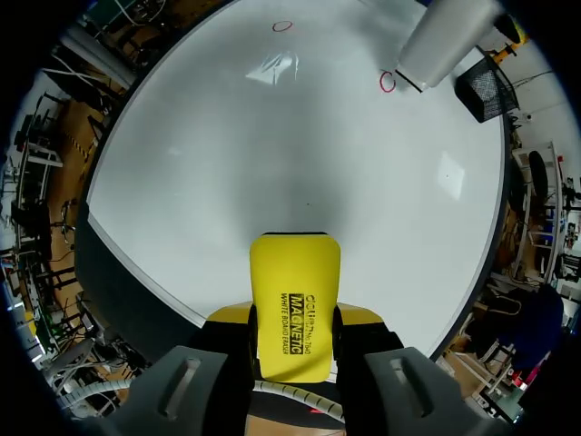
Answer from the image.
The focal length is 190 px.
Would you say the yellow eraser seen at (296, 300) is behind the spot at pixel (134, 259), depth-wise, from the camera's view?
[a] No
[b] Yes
[a]
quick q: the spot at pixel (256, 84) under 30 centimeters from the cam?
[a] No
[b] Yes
[b]
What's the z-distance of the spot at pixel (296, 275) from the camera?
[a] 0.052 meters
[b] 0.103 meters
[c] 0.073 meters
[b]
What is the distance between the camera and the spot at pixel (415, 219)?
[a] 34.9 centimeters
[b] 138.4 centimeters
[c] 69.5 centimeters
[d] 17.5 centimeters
[d]
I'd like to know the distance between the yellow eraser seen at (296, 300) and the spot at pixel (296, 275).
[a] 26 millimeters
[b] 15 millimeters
[b]
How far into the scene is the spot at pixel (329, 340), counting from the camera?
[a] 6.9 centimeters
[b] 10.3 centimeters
[b]
